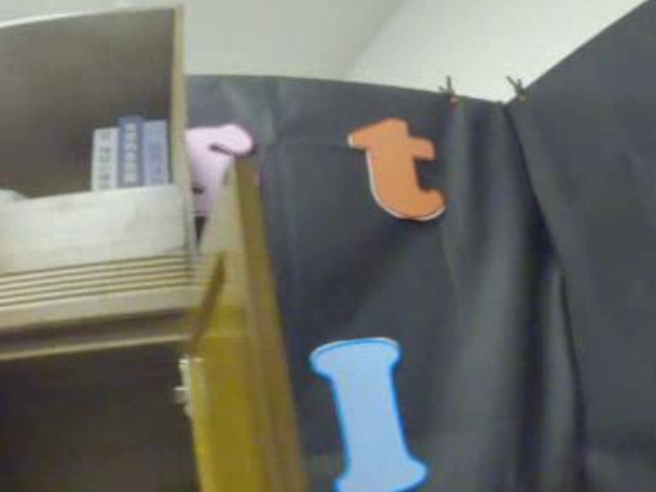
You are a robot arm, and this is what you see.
The image puts the spot at pixel (x=435, y=148) at a depth of 1265 millimetres.
Along the camera's viewing axis, the spot at pixel (x=171, y=453) is 726 millimetres out.
Straight-line distance, the spot at pixel (x=549, y=382) to the spot at pixel (x=171, y=453): 712 millimetres.
The distance from the camera to the spot at pixel (x=447, y=366) is 967 millimetres.
Along the camera's viewing axis, the spot at pixel (x=592, y=400) is 941 millimetres out.
The distance separating the spot at pixel (x=331, y=361) and the spot at pixel (x=435, y=148) is roughly 648 millimetres.
The range from the camera to the spot at pixel (x=331, y=361) is 922 millimetres.
